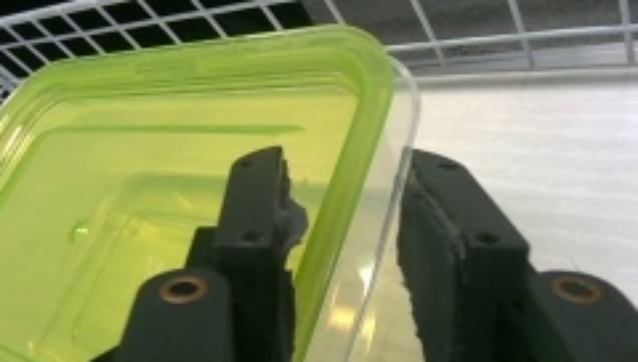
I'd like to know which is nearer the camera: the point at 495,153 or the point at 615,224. The point at 615,224
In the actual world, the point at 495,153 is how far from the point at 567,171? ~19mm
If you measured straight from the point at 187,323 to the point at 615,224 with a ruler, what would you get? ~102mm
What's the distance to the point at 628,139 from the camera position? ~139mm
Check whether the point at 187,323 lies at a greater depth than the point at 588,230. Nope
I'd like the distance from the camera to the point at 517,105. ~159mm
